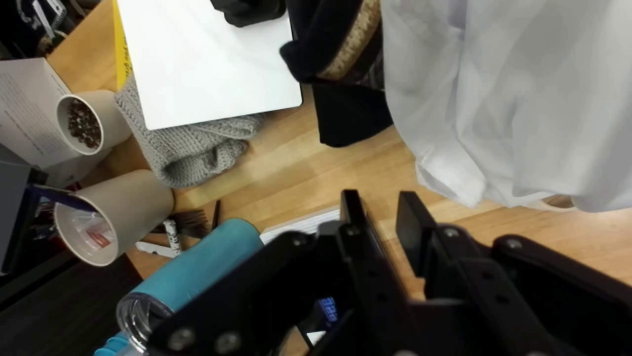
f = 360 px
Question: Judging from the image, how far is the white flat panel @ (212, 69) from the grey knitted cloth @ (197, 158)? In centimetres, please. Number only.
Answer: 12.1

Question: Is the spot at pixel (223, 176) more in the foreground than the teal tumbler @ (197, 266)?
Answer: no

Question: Judging by depth only, is the spot at pixel (316, 213) nearer to the viewer than the white flat panel @ (212, 69)?
Answer: no

Question: Which is closer to where the photo was taken from, the grey knitted cloth @ (197, 158) or the spot at pixel (379, 16)?
Answer: spot at pixel (379, 16)

Question: The spot at pixel (159, 65): more than 20 centimetres from the lens or not?
Answer: yes

Question: Check which of the spot at pixel (58, 73) and the spot at pixel (572, 252) is farther from the camera.
Answer: spot at pixel (58, 73)

Question: how far the teal tumbler @ (197, 266) from the spot at pixel (459, 298)
In centimetres, please. Number only.
Answer: 34.3

Question: the depth at the spot at pixel (459, 298)? In centimetres, please. Number only.
Answer: 9.8

